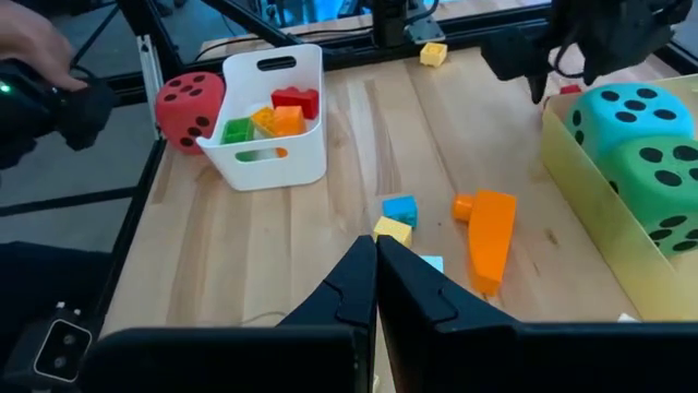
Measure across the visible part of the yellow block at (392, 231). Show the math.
Physical size ≈ 3.5 cm
Opposite edges: (374, 227), (410, 235)
Apparent size = √((410 − 374)² + (235 − 227)²) = 37 px
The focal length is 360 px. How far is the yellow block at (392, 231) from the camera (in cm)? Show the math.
Distance = focal length × physical size ÷ apparent size = 360 × 3.5 ÷ 37 = 34.1 cm
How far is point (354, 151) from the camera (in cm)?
45.5
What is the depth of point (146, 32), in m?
0.510
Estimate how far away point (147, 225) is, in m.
0.417
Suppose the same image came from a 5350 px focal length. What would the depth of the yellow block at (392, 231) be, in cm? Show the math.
Distance = focal length × physical size ÷ apparent size = 5350 × 3.5 ÷ 37 = 506.1 cm
